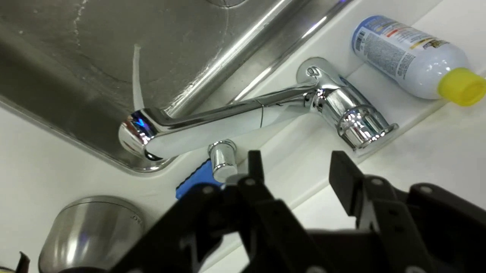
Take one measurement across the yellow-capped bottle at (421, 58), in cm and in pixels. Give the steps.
Actual size ≈ 6.6 cm
Edges: (408, 91), (431, 35)
Apparent size = √((431 - 408)² + (91 - 35)²) = 61 px
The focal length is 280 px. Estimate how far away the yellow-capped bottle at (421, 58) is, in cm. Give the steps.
Depth = focal length · actual size / apparent size = 280 · 6.6 / 61 = 30.3 cm
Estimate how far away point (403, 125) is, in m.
0.350
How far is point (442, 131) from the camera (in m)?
0.323
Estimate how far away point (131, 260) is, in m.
0.081
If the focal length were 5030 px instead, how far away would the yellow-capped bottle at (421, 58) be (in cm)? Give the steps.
Depth = focal length · actual size / apparent size = 5030 · 6.6 / 61 = 544.2 cm
